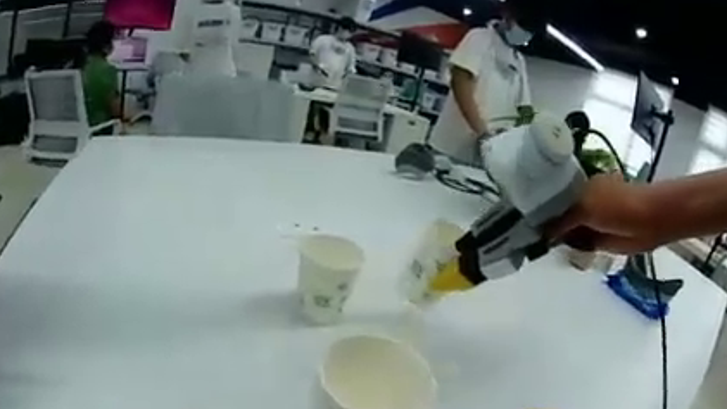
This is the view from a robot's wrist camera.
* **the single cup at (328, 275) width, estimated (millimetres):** 65
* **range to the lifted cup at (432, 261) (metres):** 0.373
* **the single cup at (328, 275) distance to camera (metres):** 0.382
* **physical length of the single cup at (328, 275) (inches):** 4.0
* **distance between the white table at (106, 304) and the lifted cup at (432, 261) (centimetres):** 37.4
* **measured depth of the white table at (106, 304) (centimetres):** 34.9
